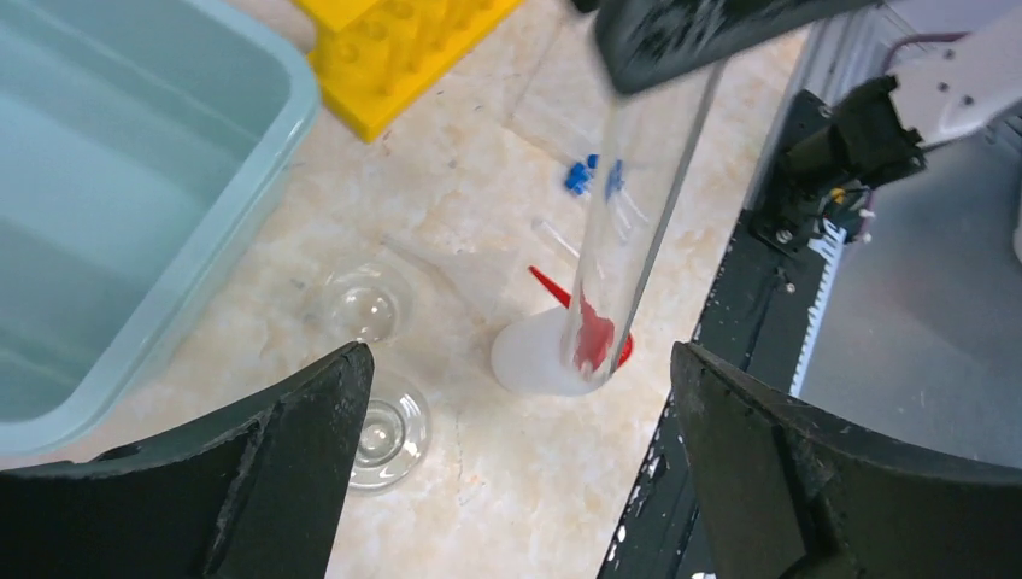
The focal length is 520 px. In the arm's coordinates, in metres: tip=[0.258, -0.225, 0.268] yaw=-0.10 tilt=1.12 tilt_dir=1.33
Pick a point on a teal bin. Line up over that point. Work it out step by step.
Teal bin: at (160, 95)
Where the gripper would land: (425, 390)
Gap right in the picture ≈ -0.187 m
Gap up in the picture ≈ 0.186 m
Picture right, in the arm's axes = (cos(yaw), sin(yaw)) = (cos(-0.10), sin(-0.10)) = (0.995, -0.100)
Picture up, in the arm's axes = (-sin(yaw), cos(yaw)) = (0.100, 0.995)
Move = gap right × picture right + gap up × picture up = -0.187 × (0.995, -0.100) + 0.186 × (0.100, 0.995) = (-0.167, 0.204) m
Goal = tip + move = (0.258, -0.225) + (-0.167, 0.204) = (0.091, -0.021) m
Length of the move = √((-0.167)² + 0.204²) = 0.264 m
Lined up before moving (within 0.02 m)? 0.264 ≥ 0.02, so no
